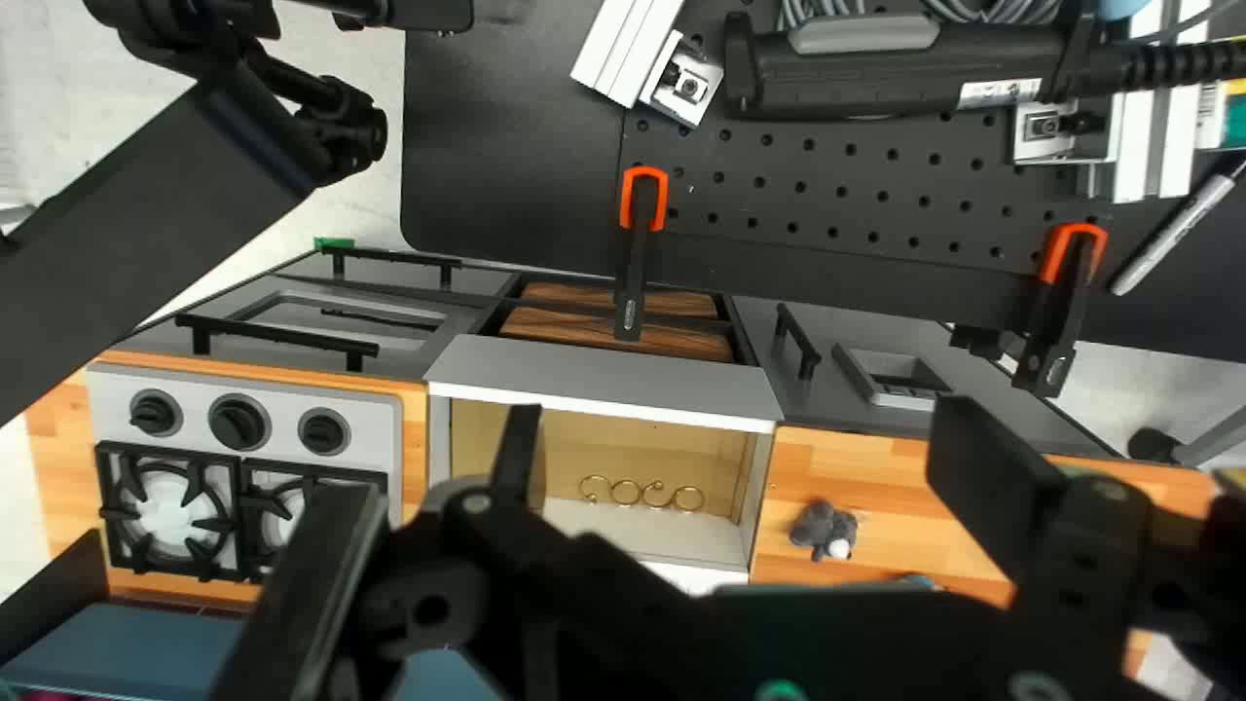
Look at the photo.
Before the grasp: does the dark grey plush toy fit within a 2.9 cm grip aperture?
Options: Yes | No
No
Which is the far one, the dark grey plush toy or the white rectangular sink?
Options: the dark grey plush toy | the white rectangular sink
the white rectangular sink
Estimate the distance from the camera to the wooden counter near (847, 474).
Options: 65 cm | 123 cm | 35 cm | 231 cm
65 cm
